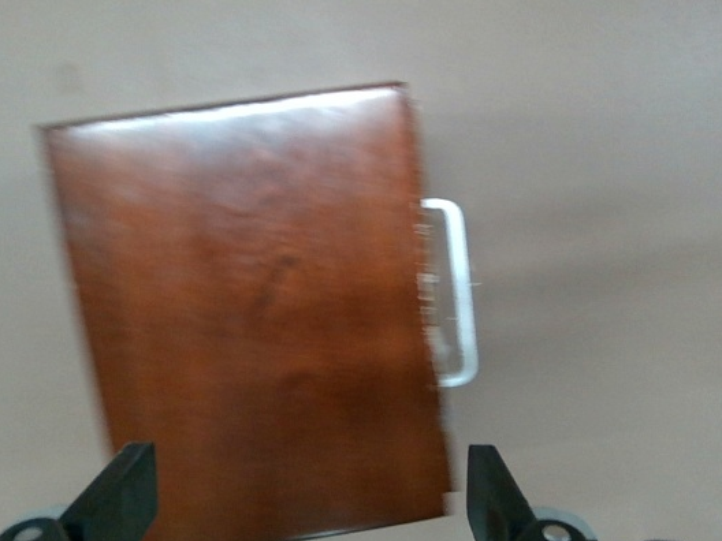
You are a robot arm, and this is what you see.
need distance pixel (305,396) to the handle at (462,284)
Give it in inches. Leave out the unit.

10.9

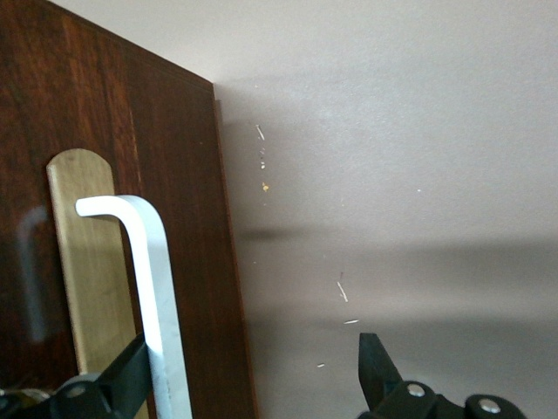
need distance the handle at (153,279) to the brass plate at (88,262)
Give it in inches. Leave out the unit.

1.3

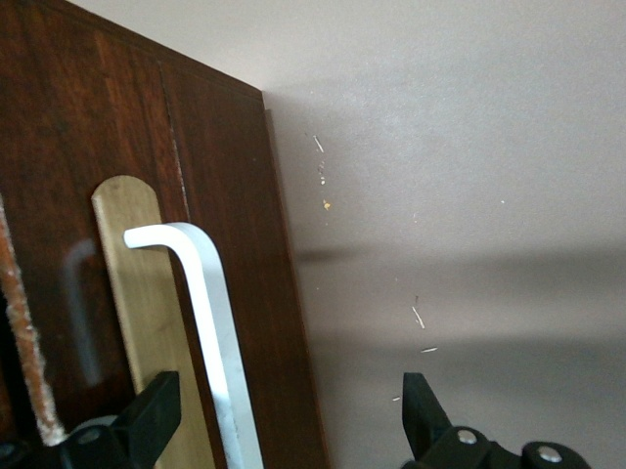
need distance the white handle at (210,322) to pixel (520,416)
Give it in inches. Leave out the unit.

8.9

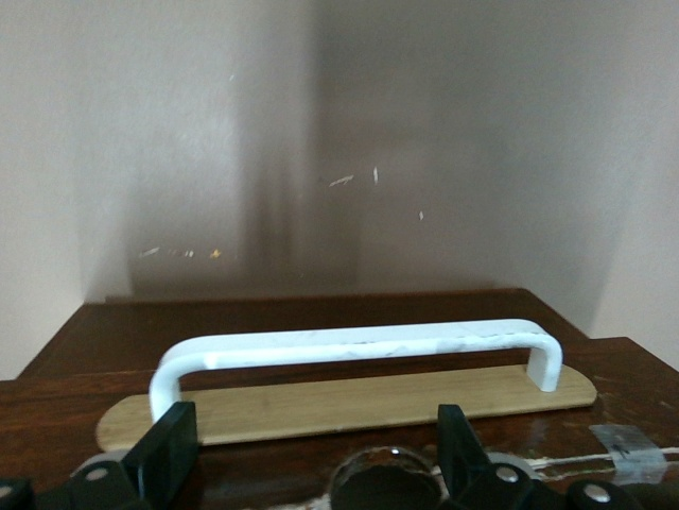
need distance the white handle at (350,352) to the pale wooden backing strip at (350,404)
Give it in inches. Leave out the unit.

1.4

